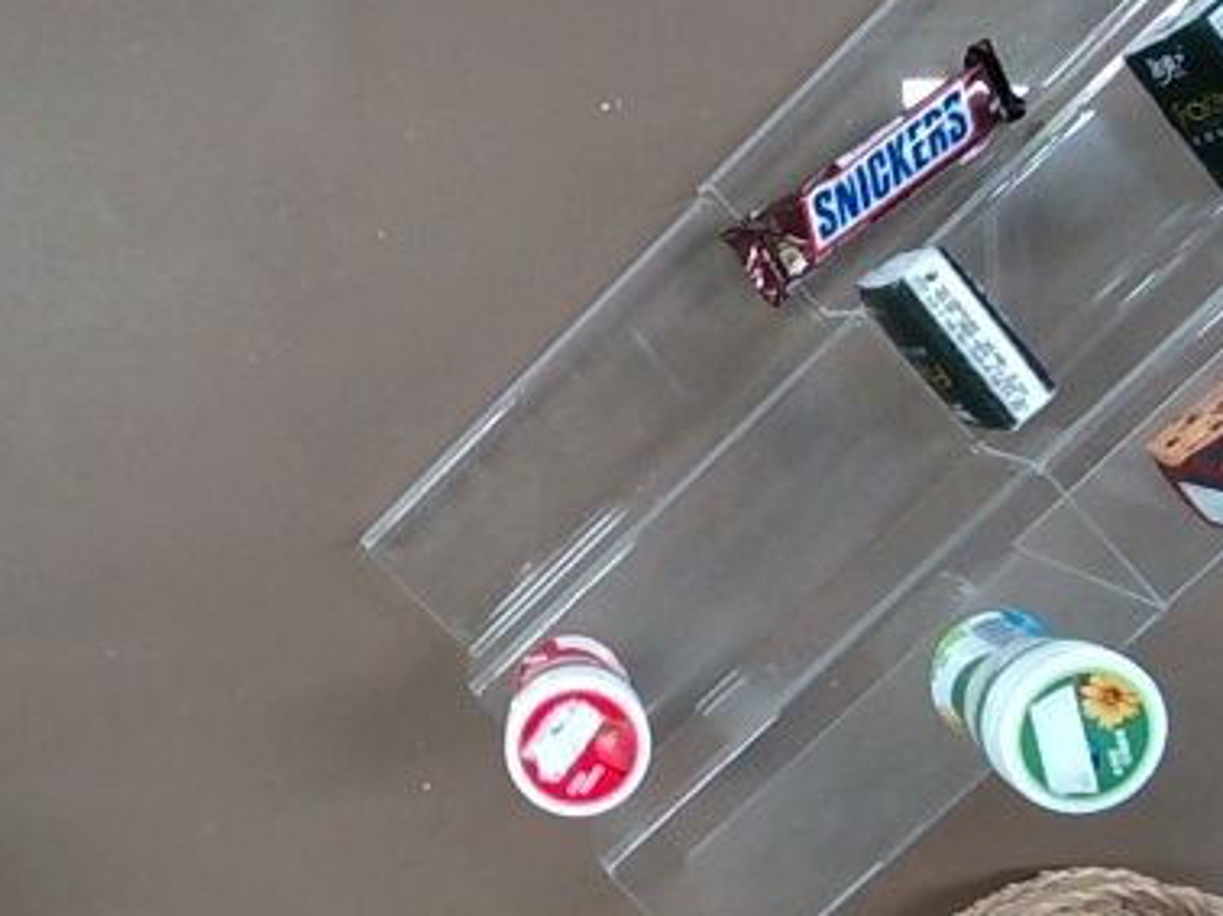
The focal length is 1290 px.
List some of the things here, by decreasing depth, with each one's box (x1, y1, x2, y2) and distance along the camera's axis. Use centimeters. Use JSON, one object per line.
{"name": "chocolate bar", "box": [722, 42, 1026, 307], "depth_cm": 51.7}
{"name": "chocolate bar", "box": [861, 246, 1055, 430], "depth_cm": 44.6}
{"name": "white green lidded cup", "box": [932, 609, 1168, 812], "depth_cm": 38.1}

